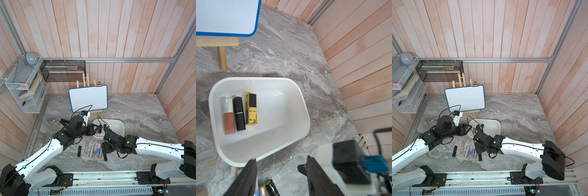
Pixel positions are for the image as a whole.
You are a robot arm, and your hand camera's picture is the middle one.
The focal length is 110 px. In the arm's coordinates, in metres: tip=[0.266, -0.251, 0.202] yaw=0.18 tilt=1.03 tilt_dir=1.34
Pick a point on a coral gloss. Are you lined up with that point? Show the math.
Coral gloss: pixel (229, 117)
Spot straight below the gripper: (233, 158)
Offset right in the image ≈ -0.026 m
Offset up in the image ≈ 0.075 m
Image right, in the arm's axes = (cos(yaw), sin(yaw)) = (cos(0.18), sin(0.18)) = (0.984, 0.179)
Image up, in the arm's axes = (-sin(yaw), cos(yaw)) = (-0.179, 0.984)
Move = offset right * image right + offset up * image up = -0.026 * (0.984, 0.179) + 0.075 * (-0.179, 0.984) = (-0.039, 0.069) m
New position = tip + move = (0.266, -0.251) + (-0.039, 0.069) = (0.227, -0.182) m
Length of the move = sqrt((-0.039)^2 + 0.069^2) = 0.079 m
Lined up (within 0.02 m)? 0.079 >= 0.02, so no
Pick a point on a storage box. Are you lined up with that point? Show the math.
Storage box: pixel (277, 122)
Spot straight below the gripper: (233, 158)
Offset right in the image ≈ 0.108 m
Offset up in the image ≈ 0.088 m
Image right, in the arm's axes = (cos(yaw), sin(yaw)) = (cos(0.18), sin(0.18)) = (0.984, 0.179)
Image up, in the arm's axes = (-sin(yaw), cos(yaw)) = (-0.179, 0.984)
Move = offset right * image right + offset up * image up = 0.108 * (0.984, 0.179) + 0.088 * (-0.179, 0.984) = (0.091, 0.106) m
New position = tip + move = (0.266, -0.251) + (0.091, 0.106) = (0.357, -0.145) m
Length of the move = sqrt(0.091^2 + 0.106^2) = 0.140 m
Lined up (within 0.02 m)? 0.140 >= 0.02, so no
